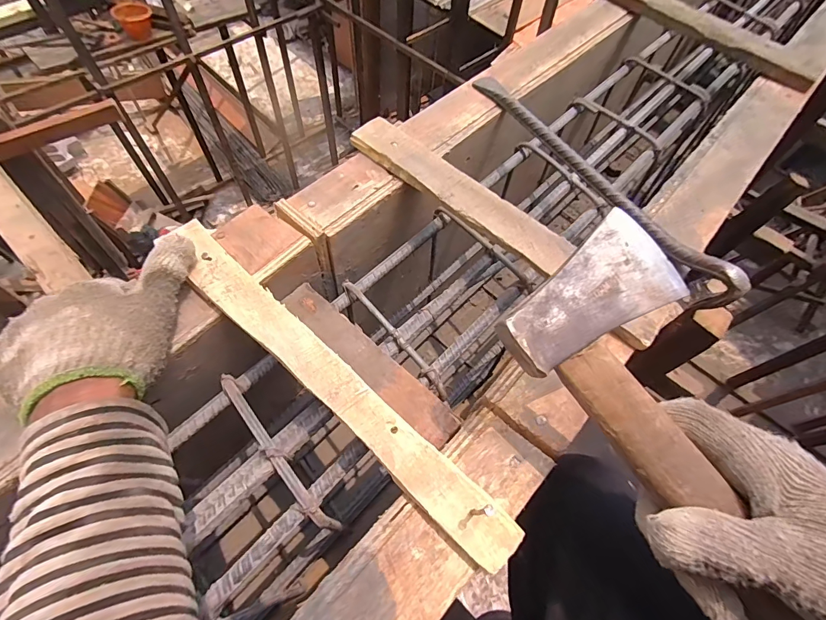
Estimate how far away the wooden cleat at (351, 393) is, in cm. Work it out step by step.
Edges: (174, 229), (508, 554)
Real size: about 34.3 cm
Size in pixels = sqrt((508 - 174)^2 + (554 - 229)^2) = 466 px
Focal length: about 400 px
Depth = focal length * real size / size in pixels = 400 * 34.3 / 466 = 29.4 cm
